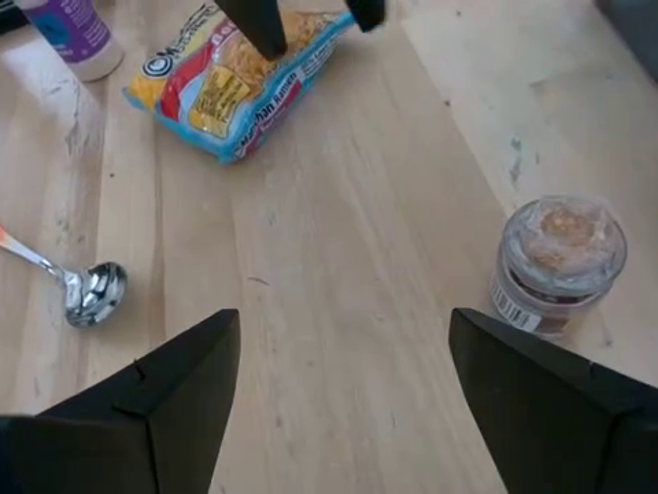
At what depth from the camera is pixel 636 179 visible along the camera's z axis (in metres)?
0.223

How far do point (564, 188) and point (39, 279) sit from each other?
31.1 centimetres

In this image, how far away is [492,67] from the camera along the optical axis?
0.277 meters

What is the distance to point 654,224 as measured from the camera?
210 mm

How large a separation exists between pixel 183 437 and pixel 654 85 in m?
0.289

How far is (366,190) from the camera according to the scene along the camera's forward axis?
0.252 m

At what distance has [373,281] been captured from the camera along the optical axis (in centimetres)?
22.4

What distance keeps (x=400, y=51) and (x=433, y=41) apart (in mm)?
22

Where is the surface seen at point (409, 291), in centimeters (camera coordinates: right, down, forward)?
(3.8, 2.2, 21.8)

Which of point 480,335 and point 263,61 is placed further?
point 263,61

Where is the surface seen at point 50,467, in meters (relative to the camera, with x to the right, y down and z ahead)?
(-0.025, 0.020, 0.038)

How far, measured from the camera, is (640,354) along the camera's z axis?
7.28 inches

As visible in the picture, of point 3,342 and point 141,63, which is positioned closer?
point 3,342

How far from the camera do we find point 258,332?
223 mm

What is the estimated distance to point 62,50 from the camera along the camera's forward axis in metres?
0.341

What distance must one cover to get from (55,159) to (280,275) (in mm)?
222

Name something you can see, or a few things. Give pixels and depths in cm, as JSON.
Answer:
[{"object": "spoon", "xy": [67, 275], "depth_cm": 26.4}, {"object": "jar", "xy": [558, 265], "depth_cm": 15.2}]
